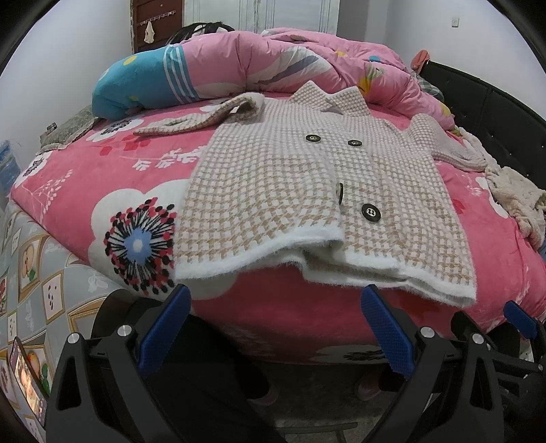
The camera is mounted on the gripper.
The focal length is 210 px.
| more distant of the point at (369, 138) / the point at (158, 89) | The point at (158, 89). |
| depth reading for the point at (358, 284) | 183 mm. |
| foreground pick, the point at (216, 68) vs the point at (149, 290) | The point at (149, 290). |
